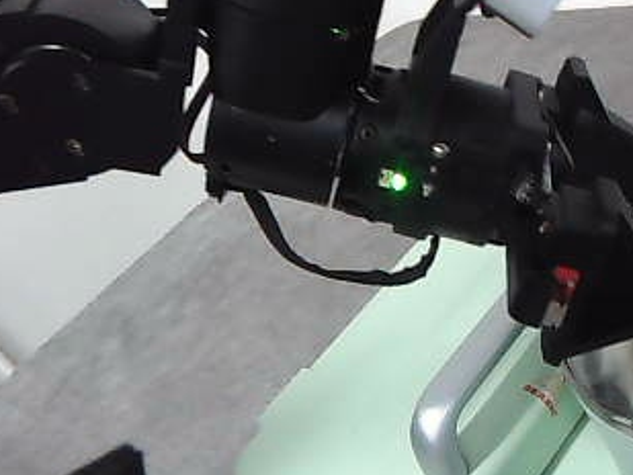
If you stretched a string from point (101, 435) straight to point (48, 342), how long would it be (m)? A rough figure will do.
Roughly 0.20 m.

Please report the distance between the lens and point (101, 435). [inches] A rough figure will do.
31 in or so.

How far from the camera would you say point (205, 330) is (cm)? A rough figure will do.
It's 82 cm away.

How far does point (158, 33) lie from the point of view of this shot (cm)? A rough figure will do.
32 cm, roughly.

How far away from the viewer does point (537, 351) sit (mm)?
About 455 mm from the camera.

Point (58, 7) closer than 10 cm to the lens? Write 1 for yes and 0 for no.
0

